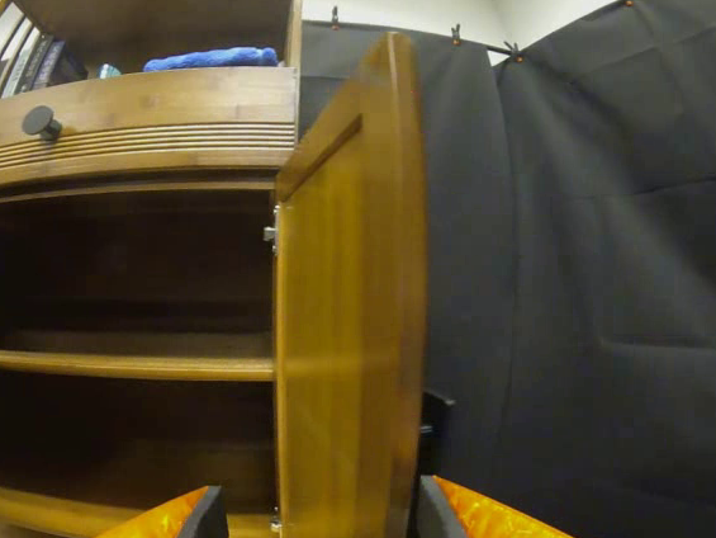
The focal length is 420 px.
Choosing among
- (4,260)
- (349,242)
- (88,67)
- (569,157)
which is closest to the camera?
(349,242)

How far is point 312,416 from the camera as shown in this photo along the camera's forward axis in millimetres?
266

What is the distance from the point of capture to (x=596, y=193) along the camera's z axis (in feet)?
2.960

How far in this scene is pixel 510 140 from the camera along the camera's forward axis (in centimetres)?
119.0

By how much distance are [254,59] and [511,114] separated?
1.021 m

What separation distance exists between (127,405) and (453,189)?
103.4cm

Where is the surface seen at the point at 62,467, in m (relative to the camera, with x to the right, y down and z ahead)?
(-0.565, 0.421, 0.534)

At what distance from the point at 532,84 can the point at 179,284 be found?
1239 mm

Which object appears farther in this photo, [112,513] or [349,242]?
[112,513]

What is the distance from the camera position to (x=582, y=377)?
2.809 feet

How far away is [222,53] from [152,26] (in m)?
0.437

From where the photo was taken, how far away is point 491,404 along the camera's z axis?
1076mm

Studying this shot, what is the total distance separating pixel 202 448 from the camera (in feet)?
2.390

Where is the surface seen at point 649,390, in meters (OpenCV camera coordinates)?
(0.641, 0.263, 0.670)

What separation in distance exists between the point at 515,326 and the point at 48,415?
1.237 metres

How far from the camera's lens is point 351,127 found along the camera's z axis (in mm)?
197

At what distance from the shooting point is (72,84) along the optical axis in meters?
0.348

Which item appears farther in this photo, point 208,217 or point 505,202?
point 505,202

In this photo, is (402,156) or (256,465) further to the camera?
(256,465)

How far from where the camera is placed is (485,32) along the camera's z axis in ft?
4.119

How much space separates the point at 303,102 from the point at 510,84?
2.363 ft

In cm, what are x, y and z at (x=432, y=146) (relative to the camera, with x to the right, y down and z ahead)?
(22.1, -40.4, 111.5)

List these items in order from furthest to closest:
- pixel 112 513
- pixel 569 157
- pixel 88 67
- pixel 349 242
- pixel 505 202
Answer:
pixel 505 202, pixel 569 157, pixel 88 67, pixel 112 513, pixel 349 242
